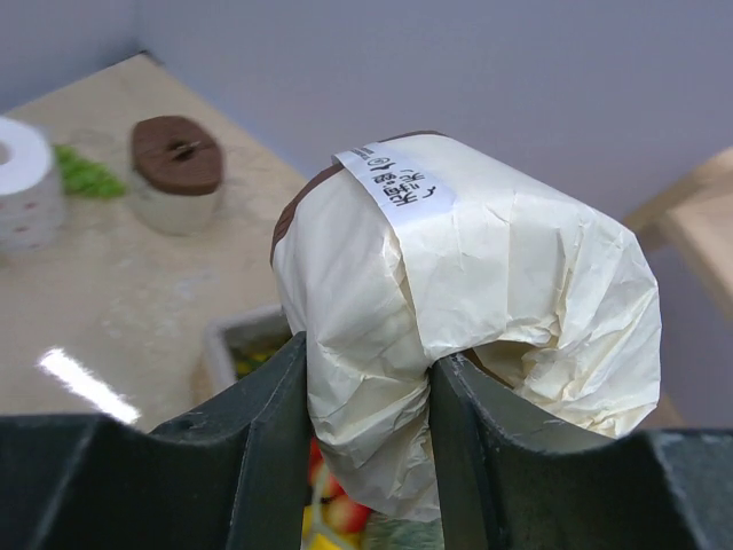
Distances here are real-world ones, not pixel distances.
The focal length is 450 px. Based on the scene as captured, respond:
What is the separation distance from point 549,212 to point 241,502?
0.343 ft

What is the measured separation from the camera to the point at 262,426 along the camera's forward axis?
7.2 cm

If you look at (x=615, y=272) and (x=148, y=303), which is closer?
(x=615, y=272)

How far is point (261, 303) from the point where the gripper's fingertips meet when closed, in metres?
0.497

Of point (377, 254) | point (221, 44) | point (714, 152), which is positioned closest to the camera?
point (377, 254)

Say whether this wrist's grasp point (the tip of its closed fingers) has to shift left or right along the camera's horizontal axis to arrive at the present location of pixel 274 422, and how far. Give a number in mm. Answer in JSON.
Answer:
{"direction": "left", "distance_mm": 17}

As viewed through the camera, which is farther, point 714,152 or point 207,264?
point 207,264

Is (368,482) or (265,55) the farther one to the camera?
(265,55)

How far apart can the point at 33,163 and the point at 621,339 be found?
0.566m

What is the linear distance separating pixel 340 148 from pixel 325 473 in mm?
476

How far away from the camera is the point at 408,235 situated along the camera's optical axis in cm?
11.5

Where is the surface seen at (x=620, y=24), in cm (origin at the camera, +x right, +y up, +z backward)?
(24.2, 25.4, -43.9)

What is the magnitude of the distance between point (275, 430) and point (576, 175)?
56.3cm

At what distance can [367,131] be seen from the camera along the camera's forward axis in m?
0.655

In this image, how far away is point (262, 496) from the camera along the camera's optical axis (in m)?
0.072

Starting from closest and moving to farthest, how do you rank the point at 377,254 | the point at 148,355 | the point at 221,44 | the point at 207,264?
the point at 377,254 → the point at 148,355 → the point at 207,264 → the point at 221,44

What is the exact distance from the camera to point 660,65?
0.445 meters

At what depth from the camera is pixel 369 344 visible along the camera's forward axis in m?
0.116

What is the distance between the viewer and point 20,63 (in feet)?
2.025

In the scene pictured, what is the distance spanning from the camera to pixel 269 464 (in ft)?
0.249

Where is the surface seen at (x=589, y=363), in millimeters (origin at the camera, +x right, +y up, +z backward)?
(64, -25, -135)

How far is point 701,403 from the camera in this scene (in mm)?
674

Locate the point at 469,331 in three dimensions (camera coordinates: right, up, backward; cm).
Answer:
(2.4, -1.3, -11.8)

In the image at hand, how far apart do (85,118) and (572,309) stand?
747 mm

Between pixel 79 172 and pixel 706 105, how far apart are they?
0.725 metres

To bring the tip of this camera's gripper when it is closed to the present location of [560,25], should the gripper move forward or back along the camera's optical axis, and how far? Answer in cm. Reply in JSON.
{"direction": "forward", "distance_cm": 31.3}

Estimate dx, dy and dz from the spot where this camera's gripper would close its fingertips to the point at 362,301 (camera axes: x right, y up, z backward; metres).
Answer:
(-0.002, 0.013, 0.036)
